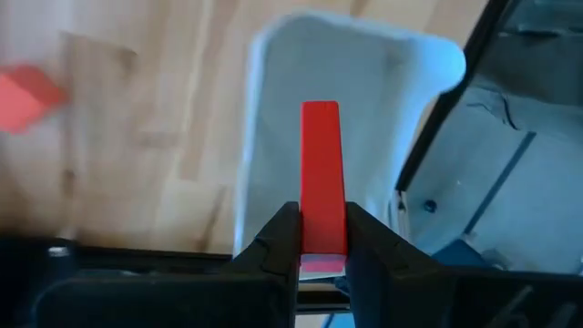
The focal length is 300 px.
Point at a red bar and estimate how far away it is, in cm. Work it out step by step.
Pixel: (323, 164)
Endpoints: (300, 190), (343, 190)
Apparent span = 343 - 300 = 43 px
Physical span ≈ 1.4 cm
Depth = focal length * physical span / apparent span = 300 * 1.4 / 43 = 9.8 cm
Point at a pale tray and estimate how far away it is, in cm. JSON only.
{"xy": [383, 100], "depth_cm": 28.7}
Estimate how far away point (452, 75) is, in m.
0.201
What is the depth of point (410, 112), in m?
0.265
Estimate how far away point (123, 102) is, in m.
0.228
